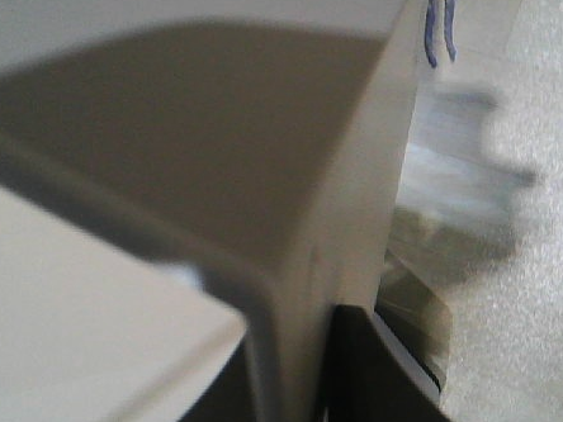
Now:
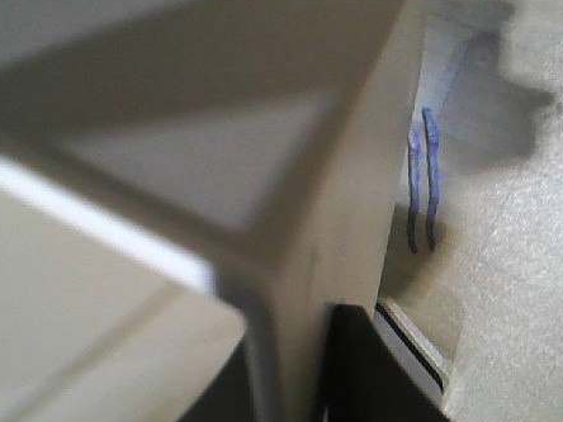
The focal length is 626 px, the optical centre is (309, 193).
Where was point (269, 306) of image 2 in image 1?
on the gripper
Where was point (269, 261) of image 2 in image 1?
on the gripper
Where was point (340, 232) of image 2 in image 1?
moved
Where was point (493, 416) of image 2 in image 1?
[545, 226]
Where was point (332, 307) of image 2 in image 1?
on the gripper
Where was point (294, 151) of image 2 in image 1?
moved
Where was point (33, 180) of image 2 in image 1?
moved
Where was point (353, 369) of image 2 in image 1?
on the gripper
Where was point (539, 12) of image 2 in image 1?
out of view
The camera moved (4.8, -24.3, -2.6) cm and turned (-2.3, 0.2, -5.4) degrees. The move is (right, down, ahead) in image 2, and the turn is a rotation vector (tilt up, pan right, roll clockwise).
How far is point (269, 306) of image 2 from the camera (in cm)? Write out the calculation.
Match in image 1: it moves with the camera, so can't triangulate
Depth ≈ 6.2 cm
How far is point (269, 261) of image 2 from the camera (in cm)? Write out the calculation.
Match in image 1: it moves with the camera, so can't triangulate
Depth ≈ 6.6 cm
